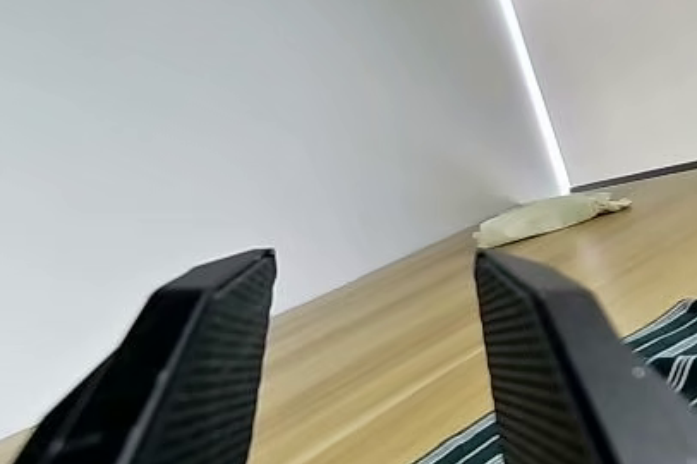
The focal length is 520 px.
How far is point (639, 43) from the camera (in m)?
0.894
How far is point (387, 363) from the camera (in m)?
0.446
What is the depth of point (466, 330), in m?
0.466
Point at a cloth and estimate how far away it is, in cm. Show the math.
Location: (557, 212)
Edges: (474, 235), (611, 198)
Size in the image = sqrt((611 - 474)**2 + (235 - 198)**2) = 142 px
Physical size ~ 20.5 cm
Depth = focal length * physical size / size in the image = 520 * 20.5 / 142 = 75.1 cm
